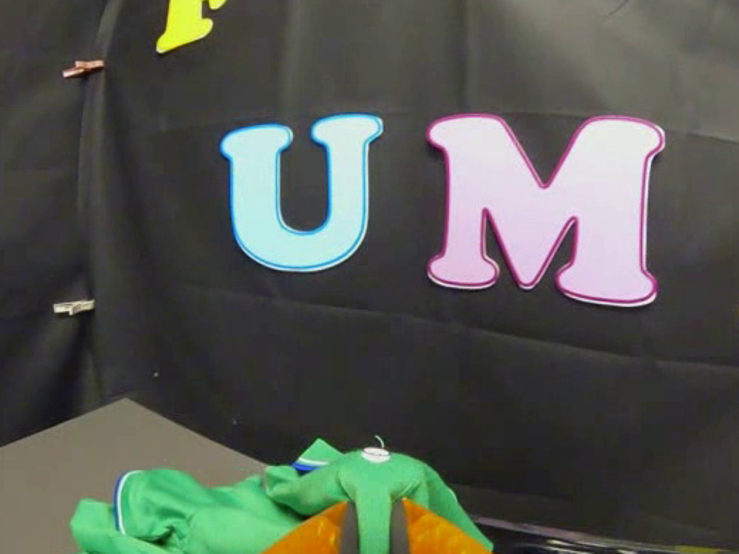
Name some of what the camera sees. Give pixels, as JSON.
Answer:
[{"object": "grey board", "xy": [56, 485]}]

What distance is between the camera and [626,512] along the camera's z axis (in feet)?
2.155

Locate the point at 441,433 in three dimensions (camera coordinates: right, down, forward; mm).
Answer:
(133, 333, 798)

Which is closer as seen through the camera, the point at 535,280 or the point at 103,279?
the point at 535,280

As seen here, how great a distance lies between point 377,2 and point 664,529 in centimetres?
128.7

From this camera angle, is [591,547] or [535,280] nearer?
[591,547]

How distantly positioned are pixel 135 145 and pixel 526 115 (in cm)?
88.6

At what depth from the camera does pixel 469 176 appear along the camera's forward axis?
2.316 ft

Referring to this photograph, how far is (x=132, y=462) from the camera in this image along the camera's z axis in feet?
1.452

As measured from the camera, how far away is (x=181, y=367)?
3.429 ft

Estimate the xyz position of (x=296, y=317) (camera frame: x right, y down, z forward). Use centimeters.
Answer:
(-14.2, 8.9, 87.9)

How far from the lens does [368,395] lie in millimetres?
847

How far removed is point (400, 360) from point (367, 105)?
52.2cm

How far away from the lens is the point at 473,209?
28.01 inches

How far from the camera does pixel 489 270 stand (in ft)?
2.354

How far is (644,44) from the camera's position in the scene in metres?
0.541

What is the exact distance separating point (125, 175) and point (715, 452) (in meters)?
1.453
